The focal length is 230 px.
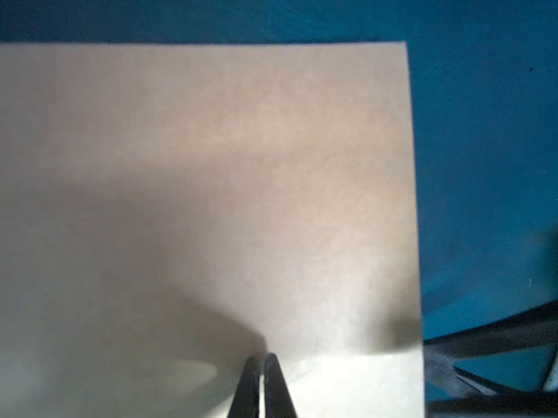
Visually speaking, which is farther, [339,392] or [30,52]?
[339,392]

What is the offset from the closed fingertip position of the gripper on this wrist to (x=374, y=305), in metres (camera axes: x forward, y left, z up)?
(0.017, -0.050, 0.016)

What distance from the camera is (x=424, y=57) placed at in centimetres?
11.1

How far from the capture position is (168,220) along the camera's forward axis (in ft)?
0.240

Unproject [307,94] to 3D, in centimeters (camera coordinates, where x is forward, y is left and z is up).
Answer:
(8.9, -1.0, 3.8)

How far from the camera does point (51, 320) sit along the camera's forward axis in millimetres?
62

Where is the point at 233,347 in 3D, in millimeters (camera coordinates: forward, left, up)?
(85, 18, -49)

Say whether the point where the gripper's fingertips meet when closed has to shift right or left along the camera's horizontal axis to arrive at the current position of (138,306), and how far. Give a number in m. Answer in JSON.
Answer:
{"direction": "left", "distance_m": 0.039}

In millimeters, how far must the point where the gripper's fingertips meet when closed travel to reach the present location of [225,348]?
17

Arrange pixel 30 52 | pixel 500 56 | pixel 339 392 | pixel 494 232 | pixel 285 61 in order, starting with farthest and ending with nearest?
pixel 494 232
pixel 500 56
pixel 339 392
pixel 285 61
pixel 30 52

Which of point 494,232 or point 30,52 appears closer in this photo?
point 30,52

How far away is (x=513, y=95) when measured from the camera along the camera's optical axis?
14.6 cm

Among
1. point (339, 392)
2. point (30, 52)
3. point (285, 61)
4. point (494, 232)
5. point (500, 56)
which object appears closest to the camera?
point (30, 52)

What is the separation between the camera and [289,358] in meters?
0.095

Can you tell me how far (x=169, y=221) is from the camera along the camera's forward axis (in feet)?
0.241

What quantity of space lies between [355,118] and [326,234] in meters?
0.045

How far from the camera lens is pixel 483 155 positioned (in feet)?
0.463

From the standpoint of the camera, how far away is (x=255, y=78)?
81 mm

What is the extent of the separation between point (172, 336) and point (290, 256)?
50 millimetres

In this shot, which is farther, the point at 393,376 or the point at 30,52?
the point at 393,376

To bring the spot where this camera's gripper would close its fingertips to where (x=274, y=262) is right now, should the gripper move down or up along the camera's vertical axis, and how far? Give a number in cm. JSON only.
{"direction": "up", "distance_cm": 3.8}

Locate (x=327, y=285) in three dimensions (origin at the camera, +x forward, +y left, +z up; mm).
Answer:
(97, -20, -30)

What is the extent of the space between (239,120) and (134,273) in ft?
0.192

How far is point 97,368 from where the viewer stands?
68 millimetres

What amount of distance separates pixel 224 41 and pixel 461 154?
128 millimetres
